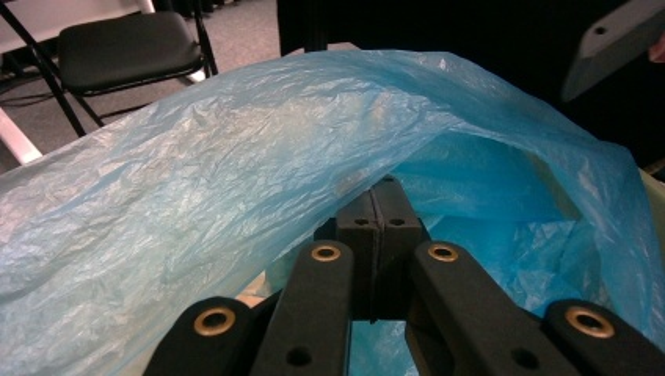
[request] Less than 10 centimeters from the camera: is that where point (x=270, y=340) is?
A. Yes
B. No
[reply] A. Yes
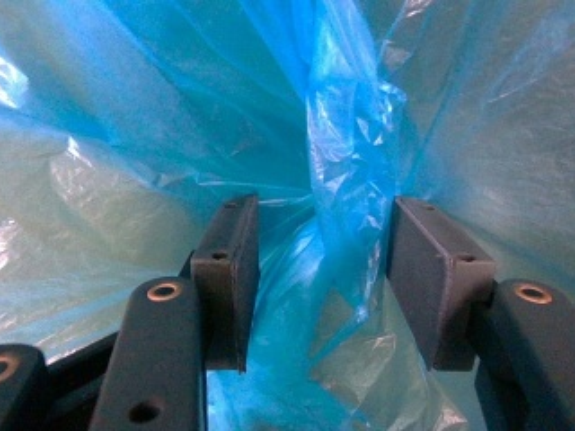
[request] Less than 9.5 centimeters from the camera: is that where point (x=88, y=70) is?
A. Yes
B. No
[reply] B. No
